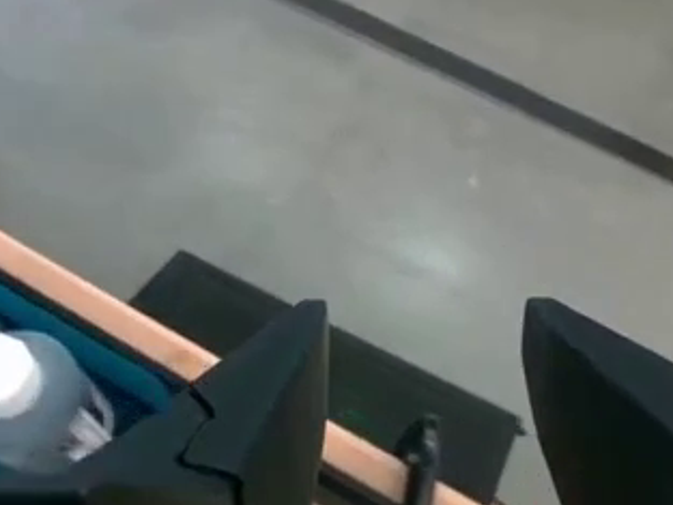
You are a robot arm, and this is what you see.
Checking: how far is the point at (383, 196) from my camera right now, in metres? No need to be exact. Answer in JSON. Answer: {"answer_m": 1.48}
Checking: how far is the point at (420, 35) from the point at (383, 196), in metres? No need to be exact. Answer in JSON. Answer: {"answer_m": 0.48}
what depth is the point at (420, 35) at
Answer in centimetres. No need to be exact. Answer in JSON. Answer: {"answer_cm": 170}
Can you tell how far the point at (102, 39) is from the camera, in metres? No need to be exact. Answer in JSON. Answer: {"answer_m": 1.62}
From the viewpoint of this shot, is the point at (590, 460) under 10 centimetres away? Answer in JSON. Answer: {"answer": true}
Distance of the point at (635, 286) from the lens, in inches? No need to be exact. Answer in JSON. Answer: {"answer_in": 56}
